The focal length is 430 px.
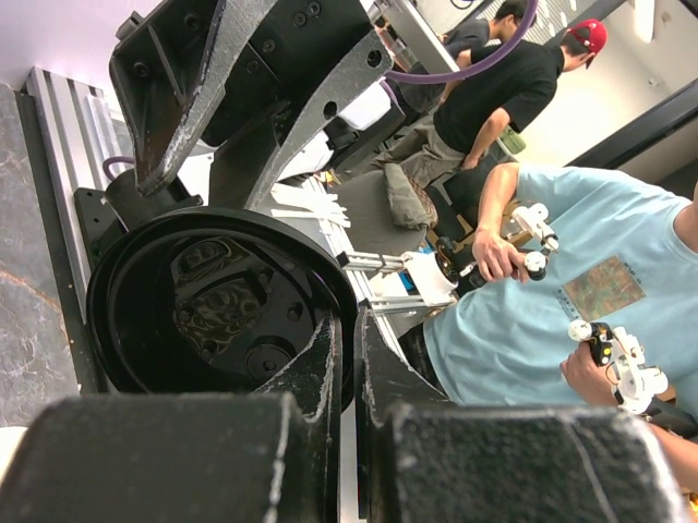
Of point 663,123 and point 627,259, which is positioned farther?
point 663,123

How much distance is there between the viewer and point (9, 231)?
44.4 cm

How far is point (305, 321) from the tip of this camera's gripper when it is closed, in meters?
0.017

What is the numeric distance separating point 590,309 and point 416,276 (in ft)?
1.167

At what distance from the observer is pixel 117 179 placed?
1.399 feet

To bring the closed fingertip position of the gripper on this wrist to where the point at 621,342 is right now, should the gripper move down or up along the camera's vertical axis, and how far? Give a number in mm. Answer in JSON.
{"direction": "down", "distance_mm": 110}

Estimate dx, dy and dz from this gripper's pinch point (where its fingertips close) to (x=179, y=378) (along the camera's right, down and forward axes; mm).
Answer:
(-65, 26, 12)

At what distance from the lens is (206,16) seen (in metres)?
0.171

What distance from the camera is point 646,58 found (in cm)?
383.5

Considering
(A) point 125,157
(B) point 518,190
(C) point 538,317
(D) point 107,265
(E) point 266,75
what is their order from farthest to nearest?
(B) point 518,190, (C) point 538,317, (A) point 125,157, (E) point 266,75, (D) point 107,265

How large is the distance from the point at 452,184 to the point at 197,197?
275.0 cm

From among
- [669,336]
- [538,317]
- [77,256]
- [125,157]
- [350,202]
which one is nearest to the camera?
[77,256]

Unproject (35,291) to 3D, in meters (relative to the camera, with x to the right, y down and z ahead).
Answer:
(-0.327, 0.030, 0.432)

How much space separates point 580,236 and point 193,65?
0.852m

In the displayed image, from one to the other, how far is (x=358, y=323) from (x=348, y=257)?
74.5 cm

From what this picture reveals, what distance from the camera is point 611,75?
12.945 feet

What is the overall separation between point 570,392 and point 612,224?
32.8 centimetres

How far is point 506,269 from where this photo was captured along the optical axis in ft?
2.635

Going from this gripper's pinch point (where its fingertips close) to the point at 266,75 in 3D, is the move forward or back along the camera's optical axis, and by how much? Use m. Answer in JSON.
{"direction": "forward", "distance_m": 0.051}

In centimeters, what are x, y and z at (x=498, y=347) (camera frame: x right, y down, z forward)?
(29.3, 17.3, 86.9)

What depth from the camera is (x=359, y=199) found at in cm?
142.3

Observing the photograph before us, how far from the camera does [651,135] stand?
10.581 feet

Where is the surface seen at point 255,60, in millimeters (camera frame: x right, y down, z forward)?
(-46, -93, 195)

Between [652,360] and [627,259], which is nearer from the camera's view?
[652,360]

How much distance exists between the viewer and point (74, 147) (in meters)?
0.562

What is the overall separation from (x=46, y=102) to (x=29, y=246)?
9.41 inches
